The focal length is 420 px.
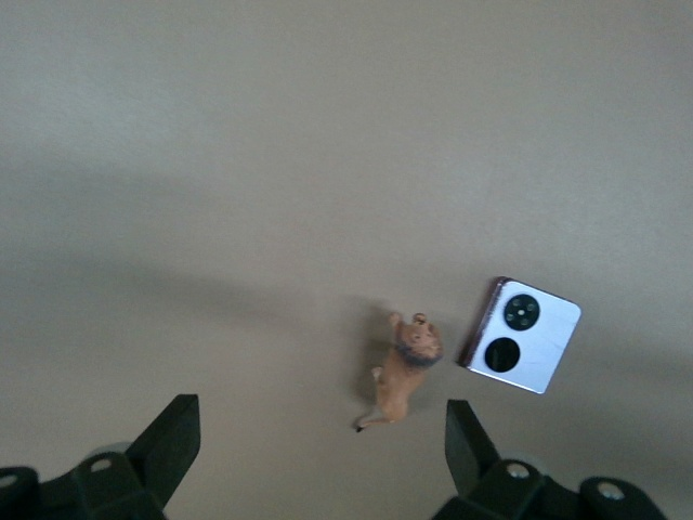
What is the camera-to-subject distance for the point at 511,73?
13.08 inches

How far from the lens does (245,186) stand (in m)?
0.337

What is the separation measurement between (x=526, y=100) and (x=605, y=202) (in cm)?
11.0

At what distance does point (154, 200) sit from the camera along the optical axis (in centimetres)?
33.5

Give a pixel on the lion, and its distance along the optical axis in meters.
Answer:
[406,369], 0.305 meters

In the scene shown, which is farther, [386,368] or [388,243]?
[388,243]

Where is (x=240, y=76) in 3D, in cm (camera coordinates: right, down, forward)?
(-8.4, -14.6, 32.4)

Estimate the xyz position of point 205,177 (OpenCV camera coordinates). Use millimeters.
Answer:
(-116, -70, 334)

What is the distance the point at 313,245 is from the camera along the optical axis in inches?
13.65

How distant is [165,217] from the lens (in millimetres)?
338

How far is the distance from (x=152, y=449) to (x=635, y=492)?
12.1 centimetres

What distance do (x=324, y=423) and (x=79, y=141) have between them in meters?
0.307

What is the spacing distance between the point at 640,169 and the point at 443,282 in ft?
0.624

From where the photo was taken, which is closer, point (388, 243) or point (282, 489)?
point (388, 243)

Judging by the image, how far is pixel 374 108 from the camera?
1.089 ft

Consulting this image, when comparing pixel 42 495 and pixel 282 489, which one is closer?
pixel 42 495

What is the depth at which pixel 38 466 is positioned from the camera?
14.39 inches

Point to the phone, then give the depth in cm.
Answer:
(523, 334), 35.2 cm

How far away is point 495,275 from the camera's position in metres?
0.358
